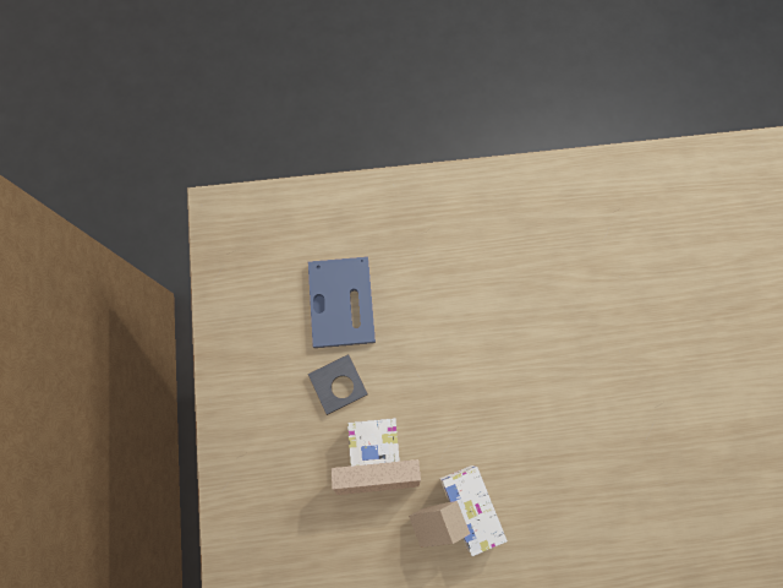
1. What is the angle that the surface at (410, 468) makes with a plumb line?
79 degrees.
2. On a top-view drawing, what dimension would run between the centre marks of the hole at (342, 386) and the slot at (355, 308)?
0.127m.
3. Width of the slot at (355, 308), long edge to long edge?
0.014m.
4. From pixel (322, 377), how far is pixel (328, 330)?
0.077m.
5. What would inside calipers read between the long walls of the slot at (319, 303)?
0.018m.
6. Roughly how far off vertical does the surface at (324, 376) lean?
89 degrees.
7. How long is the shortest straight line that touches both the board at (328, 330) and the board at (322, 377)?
0.016m.
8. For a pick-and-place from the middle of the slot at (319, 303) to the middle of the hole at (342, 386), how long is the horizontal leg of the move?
0.140m.
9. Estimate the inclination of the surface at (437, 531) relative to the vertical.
34 degrees.
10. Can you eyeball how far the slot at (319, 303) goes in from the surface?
0.013m.
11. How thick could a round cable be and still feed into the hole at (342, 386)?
0.036m.
